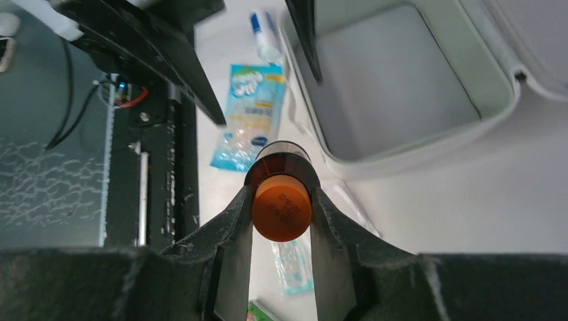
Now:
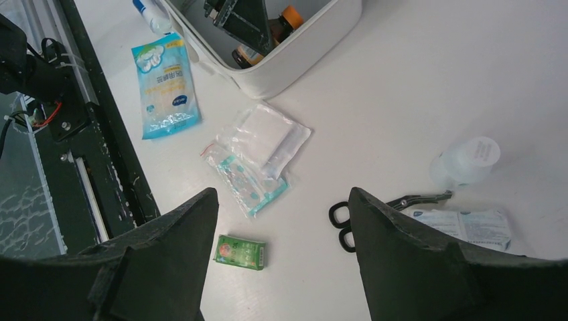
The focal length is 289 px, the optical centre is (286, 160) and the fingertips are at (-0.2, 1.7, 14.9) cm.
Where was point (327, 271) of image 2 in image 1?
out of view
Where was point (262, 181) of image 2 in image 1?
[310, 266]
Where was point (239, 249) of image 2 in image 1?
out of view
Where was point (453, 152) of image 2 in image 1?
out of view
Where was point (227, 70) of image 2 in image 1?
[323, 150]
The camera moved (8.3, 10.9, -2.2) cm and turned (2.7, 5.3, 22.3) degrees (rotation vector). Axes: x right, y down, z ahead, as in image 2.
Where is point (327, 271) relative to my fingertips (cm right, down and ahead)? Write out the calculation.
In image 1: out of view, so can't triangulate
Depth by eye ≈ 35.1 cm
Right of the camera = (x - centre x) * depth / focal length = (327 - 286) * 35.1 / 289 = 5.0 cm
Down from the camera = (y - centre y) * depth / focal length = (271 - 160) * 35.1 / 289 = 13.5 cm
Offset = (right, down, depth) - fingertips = (5.0, 13.5, 35.1) - (-0.2, 1.7, 14.9) = (5.2, 11.8, 20.2) cm
If I closed now, would that point be between the fingertips? no
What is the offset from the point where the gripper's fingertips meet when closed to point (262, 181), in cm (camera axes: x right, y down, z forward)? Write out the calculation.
In image 1: (310, 266)
Lens distortion: small
With the camera's turn undone = (310, 266) rotated by (-2.7, -5.3, -22.3) degrees = (325, 268)
Disparity in y = 268 - 181 = 87 px
Pixels from centre = 268 - 160 = 108 px
Depth = (focal length * move down - pixels from centre * move ahead) / disparity = (289 * 10.9 - 108 * (-2.2)) / 87 = (3150.1 - (-237.6)) / 87 = 3387.7 / 87 = 38.9 cm
Right of the camera = (x - centre x) * depth / focal length = (262 - 286) * 38.9 / 289 = -3.2 cm
Down from the camera = (y - centre y) * depth / focal length = (181 - 160) * 38.9 / 289 = 2.8 cm
Offset = (right, down, depth) - fingertips = (-3.2, 2.8, 38.9) - (-0.2, 1.7, 14.9) = (-3.0, 1.1, 24.0) cm
If I closed now, would that point be between the fingertips? no
